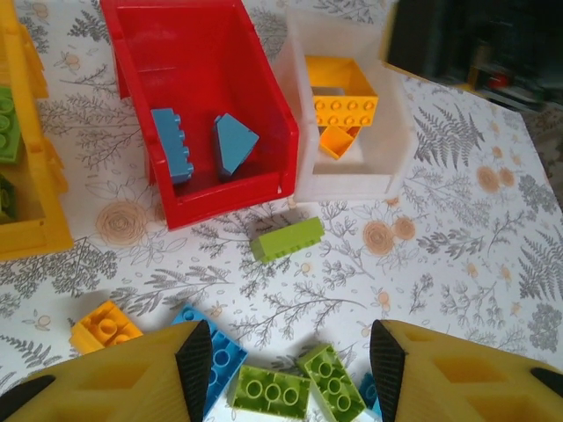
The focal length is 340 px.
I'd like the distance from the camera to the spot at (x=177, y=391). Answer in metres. 0.07 metres.
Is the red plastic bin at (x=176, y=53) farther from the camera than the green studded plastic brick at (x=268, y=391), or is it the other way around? The red plastic bin.
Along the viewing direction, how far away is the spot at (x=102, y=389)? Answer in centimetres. 7 centimetres.
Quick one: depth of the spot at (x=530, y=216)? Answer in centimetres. 49 centimetres.
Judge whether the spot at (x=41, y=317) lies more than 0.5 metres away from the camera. No.
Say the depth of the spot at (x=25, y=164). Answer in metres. 0.28 metres.
